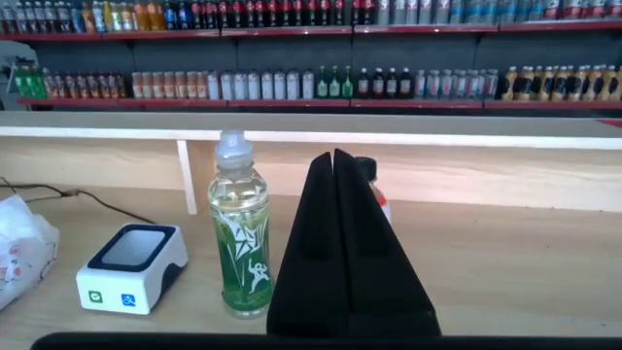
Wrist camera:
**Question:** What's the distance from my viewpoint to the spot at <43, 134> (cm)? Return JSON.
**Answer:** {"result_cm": 61.8}

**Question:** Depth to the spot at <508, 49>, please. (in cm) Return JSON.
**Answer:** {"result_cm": 197.4}

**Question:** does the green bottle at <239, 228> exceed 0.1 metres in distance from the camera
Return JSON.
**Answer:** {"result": true}

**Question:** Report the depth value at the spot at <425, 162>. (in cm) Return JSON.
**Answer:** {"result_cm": 58.8}

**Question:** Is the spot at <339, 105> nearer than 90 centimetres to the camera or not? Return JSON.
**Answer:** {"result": false}

